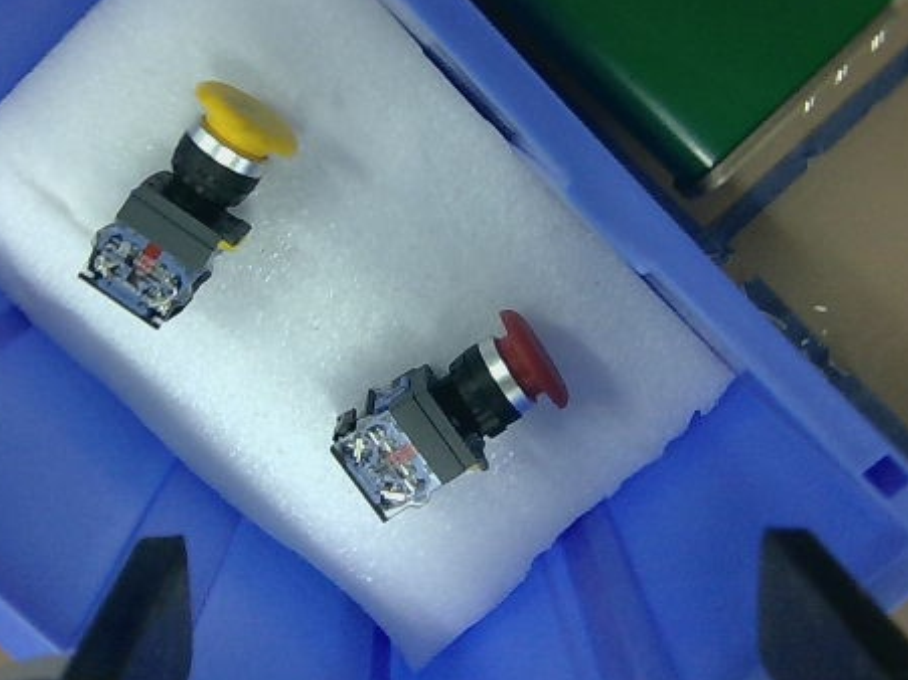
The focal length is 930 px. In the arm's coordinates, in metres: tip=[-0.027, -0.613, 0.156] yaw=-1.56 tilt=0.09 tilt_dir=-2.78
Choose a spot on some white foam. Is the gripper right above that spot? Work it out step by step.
White foam: at (403, 228)
Where the gripper would land: (417, 308)
Error right in the picture: about -0.004 m
Error up in the picture: about 0.027 m
Picture right, in the arm's axes = (cos(yaw), sin(yaw)) = (cos(-1.56), sin(-1.56)) = (0.011, -1.000)
Picture up, in the arm's axes = (-sin(yaw), cos(yaw)) = (1.000, 0.011)
Move = error right * picture right + error up * picture up = -0.004 * (0.011, -1.000) + 0.027 * (1.000, 0.011) = (0.027, 0.004) m
Target = tip + move = (-0.027, -0.613) + (0.027, 0.004) = (0.000, -0.609) m
Distance to move = sqrt(0.027^2 + 0.004^2) = 0.027 m
Lined up (within 0.02 m)? 0.027 >= 0.02, so no
